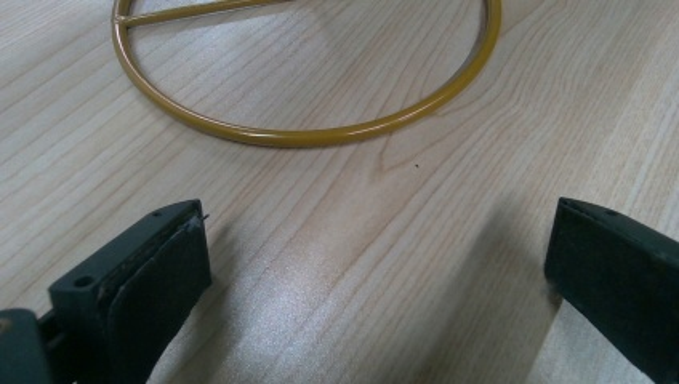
Length of the straight line joining the spot at pixel (362, 98) and the spot at pixel (308, 223), in centimetres?
Answer: 5.0
How far are the spot at pixel (586, 277) and the spot at pixel (377, 192) from each other, in centimetres?
Answer: 5.6
Quick sanity check: the spot at pixel (518, 316) more than 3.9 cm out from the camera? Answer yes or no.
Answer: yes
Which is closer to the camera if you compare the spot at pixel (626, 21) and the spot at pixel (13, 149)?
Answer: spot at pixel (13, 149)
So which is further, the spot at pixel (377, 192) or the spot at pixel (586, 277)?
Answer: spot at pixel (377, 192)
Estimate depth: the spot at pixel (308, 223). (Unit: centimetres)
Answer: 10.2
What is the depth value of the spot at pixel (362, 98), in centimetres?
Answer: 12.3
